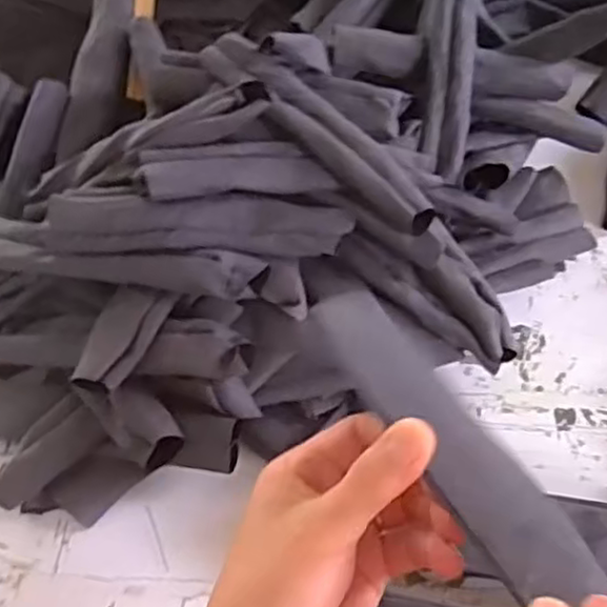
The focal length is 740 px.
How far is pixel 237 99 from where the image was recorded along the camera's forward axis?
18.05 inches

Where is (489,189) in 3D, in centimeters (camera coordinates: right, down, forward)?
(13.3, -8.1, 52.9)

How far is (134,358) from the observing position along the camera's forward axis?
1.443 feet

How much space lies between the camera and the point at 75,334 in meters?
0.48

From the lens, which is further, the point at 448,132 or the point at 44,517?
the point at 448,132

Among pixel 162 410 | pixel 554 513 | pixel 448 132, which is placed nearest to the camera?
pixel 554 513

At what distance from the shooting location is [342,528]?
0.28 meters

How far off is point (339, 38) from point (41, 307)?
26.6cm

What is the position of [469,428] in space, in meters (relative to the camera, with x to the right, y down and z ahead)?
(0.068, 0.051, 0.295)

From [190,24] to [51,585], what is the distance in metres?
0.44

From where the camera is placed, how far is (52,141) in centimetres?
54.8

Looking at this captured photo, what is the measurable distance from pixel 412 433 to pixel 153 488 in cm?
22.6

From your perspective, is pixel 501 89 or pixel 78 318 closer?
pixel 78 318

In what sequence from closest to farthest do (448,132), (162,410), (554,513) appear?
(554,513)
(162,410)
(448,132)

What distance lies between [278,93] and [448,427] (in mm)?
267

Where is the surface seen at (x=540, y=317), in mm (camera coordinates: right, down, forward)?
(169, 10, 524)

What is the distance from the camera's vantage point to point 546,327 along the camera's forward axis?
0.52m

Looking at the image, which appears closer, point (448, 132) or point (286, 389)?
point (286, 389)

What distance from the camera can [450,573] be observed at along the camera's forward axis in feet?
0.94

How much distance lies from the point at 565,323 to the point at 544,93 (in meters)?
0.17

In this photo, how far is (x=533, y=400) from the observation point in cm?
48.4

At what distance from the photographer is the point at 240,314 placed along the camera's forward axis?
0.47m

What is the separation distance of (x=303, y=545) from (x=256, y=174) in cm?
24.8
